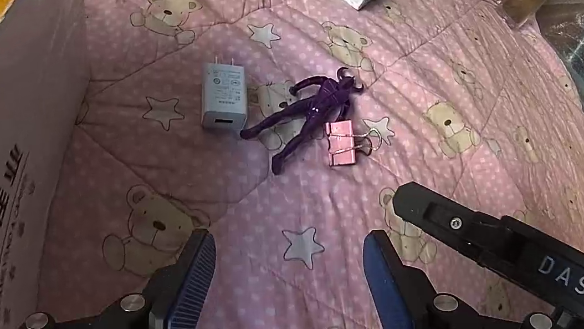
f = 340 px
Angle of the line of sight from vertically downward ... 33 degrees
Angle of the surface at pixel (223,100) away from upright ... 89 degrees
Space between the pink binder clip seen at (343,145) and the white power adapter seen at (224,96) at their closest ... 0.06 meters
